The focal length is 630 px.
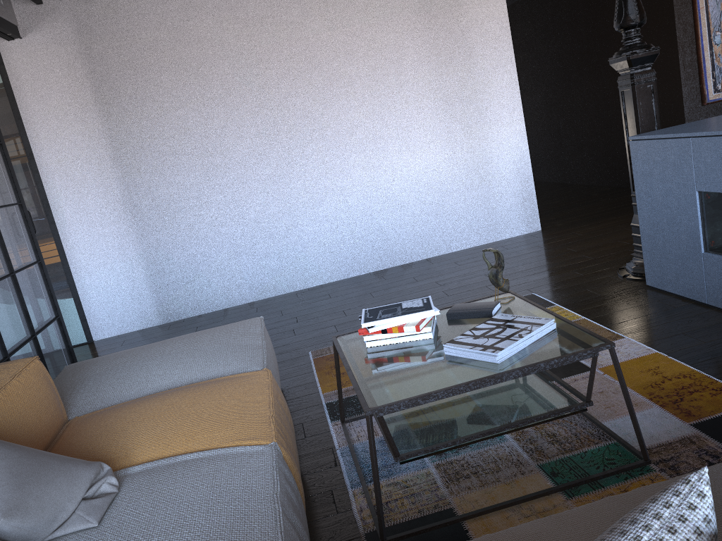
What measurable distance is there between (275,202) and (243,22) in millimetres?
1414

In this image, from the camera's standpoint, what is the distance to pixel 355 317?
4154 millimetres

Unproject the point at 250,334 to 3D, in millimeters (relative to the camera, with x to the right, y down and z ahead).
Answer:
(-520, 282, 2949)

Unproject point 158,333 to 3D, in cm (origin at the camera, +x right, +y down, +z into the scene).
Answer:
(-159, 46, 490)

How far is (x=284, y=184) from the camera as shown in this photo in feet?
16.9

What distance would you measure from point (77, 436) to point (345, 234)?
11.3 ft

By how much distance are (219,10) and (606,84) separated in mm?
4169

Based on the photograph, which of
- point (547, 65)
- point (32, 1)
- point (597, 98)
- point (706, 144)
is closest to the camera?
point (706, 144)

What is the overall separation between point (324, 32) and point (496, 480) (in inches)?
159

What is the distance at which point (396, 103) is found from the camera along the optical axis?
204 inches

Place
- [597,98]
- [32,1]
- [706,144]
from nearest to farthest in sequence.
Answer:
[706,144] < [32,1] < [597,98]

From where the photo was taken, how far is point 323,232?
528cm

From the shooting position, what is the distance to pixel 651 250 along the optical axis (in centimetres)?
336

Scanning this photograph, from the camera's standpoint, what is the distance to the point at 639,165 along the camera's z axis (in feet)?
10.8

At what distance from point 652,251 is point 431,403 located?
1.85 m

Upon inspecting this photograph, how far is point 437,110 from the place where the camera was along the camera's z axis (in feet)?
17.2

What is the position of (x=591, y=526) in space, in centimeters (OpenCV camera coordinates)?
(42, 46, 113)

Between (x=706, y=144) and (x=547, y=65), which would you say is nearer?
(x=706, y=144)

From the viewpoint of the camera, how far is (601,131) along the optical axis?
7.01 m

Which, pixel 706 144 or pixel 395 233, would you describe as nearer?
pixel 706 144

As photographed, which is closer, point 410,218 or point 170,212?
point 170,212

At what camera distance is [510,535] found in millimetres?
1166

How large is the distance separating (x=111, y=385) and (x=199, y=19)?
3.33 m
